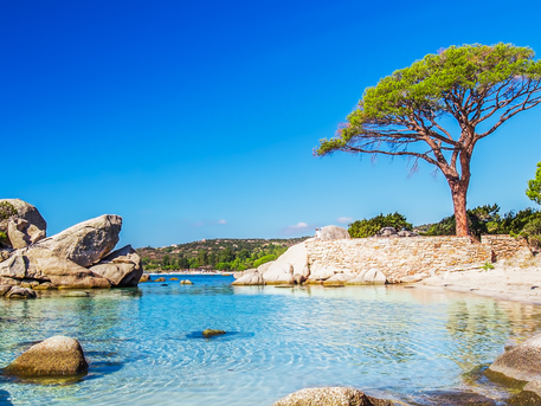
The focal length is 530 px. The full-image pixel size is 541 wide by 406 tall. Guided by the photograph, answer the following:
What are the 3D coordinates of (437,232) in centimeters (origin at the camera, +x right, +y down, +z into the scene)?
(1326, 279, 4864)

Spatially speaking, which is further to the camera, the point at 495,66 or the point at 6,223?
the point at 6,223

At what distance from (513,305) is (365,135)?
19.9 m

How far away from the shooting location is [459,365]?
9.41 m

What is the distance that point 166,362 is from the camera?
932 centimetres

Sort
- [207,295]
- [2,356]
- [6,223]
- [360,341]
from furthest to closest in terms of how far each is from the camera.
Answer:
[6,223], [207,295], [360,341], [2,356]

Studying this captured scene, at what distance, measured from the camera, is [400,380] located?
26.9 feet

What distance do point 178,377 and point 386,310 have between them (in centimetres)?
1166

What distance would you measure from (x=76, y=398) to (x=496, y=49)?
34.0 meters

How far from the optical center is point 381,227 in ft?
143

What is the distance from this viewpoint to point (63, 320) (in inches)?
637

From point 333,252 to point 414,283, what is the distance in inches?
236

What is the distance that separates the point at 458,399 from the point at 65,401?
16.4 ft

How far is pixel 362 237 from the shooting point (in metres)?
41.4

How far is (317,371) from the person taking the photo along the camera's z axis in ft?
28.7

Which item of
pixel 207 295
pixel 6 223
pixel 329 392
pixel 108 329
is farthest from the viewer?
pixel 6 223

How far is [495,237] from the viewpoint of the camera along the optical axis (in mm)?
35875

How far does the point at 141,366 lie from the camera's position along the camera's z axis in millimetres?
8948

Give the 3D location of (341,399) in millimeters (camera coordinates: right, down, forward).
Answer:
(700, 2060, 5631)

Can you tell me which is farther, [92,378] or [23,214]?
[23,214]

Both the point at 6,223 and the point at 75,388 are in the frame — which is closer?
the point at 75,388

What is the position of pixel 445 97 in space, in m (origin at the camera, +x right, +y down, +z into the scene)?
(9.81, -5.99, 35.51)

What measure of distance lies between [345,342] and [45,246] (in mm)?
29482
